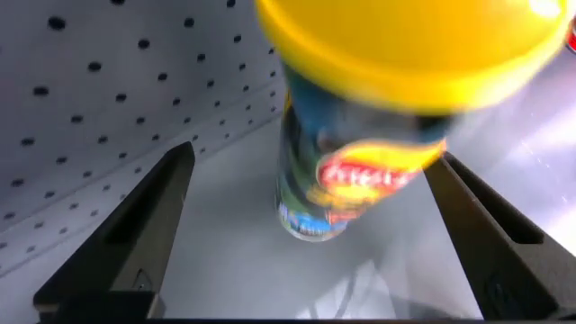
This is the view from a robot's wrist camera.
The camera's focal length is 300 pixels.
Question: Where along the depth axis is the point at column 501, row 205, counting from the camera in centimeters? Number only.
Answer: 9.0

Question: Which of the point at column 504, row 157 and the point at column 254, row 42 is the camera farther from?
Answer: point at column 504, row 157

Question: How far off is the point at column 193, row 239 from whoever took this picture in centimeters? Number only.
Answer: 25.4

